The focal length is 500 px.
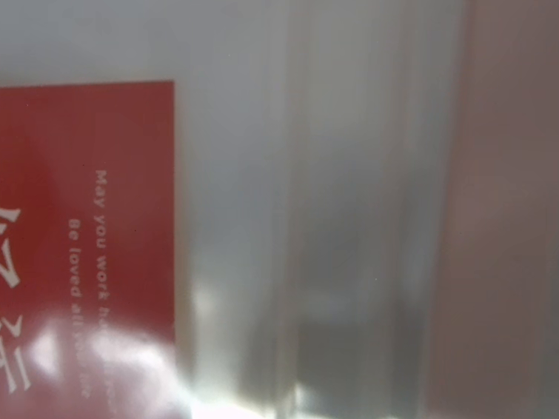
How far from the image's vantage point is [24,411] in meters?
0.13

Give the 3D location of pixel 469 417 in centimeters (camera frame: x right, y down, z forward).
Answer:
(3.8, 4.0, 11.2)

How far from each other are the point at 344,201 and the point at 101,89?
0.06 m

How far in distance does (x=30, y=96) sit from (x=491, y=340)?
0.11 meters

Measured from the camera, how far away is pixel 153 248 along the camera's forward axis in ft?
0.36

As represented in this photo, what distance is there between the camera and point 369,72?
98 millimetres

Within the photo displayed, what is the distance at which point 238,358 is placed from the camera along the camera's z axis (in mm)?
114

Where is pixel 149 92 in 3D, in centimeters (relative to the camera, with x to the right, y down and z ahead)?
(-2.8, -2.3, 10.2)

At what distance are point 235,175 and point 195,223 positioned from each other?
0.01 metres

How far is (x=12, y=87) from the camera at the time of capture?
107 millimetres

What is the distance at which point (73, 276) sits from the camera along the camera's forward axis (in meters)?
0.11

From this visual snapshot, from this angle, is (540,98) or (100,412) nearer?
(540,98)

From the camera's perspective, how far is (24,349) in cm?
12.1

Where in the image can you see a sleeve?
(349, 194)

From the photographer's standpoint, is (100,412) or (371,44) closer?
(371,44)

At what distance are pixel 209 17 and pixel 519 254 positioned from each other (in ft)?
0.24

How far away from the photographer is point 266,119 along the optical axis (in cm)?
10.1
